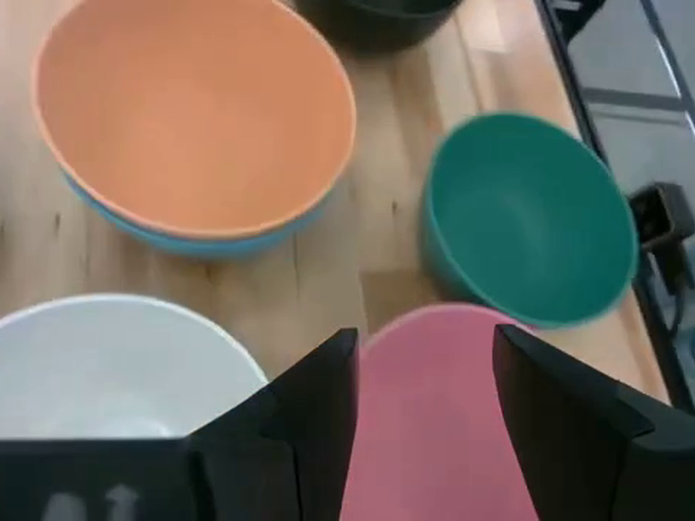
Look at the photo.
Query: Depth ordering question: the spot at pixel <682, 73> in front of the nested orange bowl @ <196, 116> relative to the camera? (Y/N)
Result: N
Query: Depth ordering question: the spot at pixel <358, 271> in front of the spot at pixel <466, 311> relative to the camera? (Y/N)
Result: N
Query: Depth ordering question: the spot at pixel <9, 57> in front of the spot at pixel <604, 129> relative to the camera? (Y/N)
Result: Y
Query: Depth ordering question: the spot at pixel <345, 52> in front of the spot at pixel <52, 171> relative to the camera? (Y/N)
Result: N
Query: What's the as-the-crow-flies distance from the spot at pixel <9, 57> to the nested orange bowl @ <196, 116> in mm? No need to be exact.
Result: 137
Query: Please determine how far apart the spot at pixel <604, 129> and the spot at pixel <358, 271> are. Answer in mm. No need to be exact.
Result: 1740
